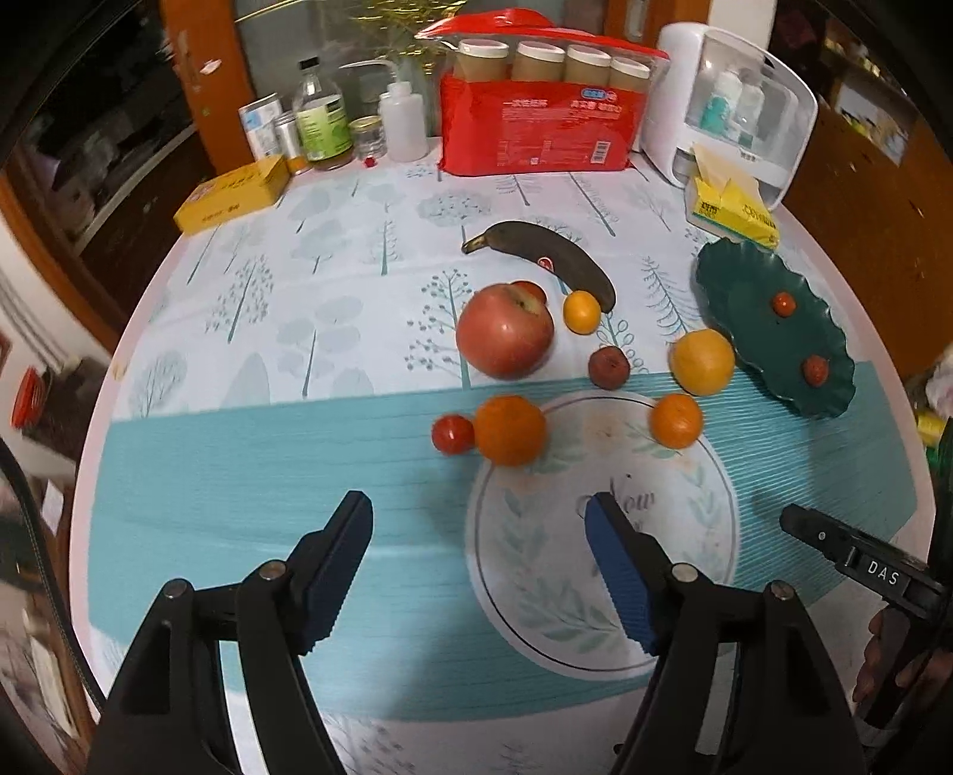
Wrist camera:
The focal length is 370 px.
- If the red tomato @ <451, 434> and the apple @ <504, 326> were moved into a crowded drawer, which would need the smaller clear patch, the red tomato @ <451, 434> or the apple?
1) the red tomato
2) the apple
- 1
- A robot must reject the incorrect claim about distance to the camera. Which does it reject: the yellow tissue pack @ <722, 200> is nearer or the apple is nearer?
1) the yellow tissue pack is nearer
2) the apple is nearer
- 1
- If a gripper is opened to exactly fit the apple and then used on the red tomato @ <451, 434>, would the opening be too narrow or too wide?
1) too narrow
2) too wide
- 2
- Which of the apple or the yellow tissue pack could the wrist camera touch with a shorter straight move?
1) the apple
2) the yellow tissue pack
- 1
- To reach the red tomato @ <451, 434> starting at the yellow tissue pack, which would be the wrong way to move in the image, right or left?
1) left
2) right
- 2
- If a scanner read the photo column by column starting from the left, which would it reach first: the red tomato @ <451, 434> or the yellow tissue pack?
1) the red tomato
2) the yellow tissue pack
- 1
